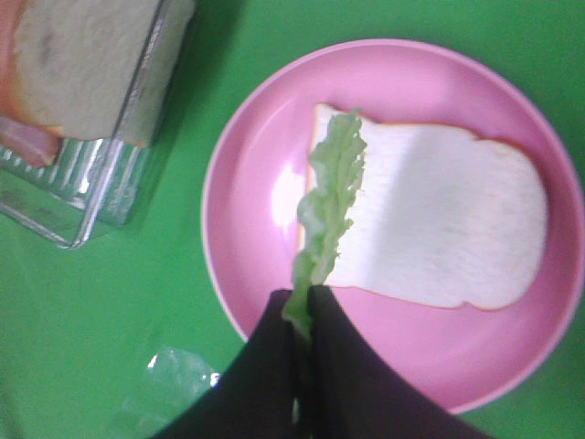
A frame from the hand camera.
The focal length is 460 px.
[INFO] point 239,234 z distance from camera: 29.0cm.
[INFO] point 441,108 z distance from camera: 26.2cm.
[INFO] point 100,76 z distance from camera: 23.3cm.
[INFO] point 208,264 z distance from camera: 27.1cm.
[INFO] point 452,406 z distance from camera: 24.5cm.
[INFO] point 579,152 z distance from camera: 25.7cm.
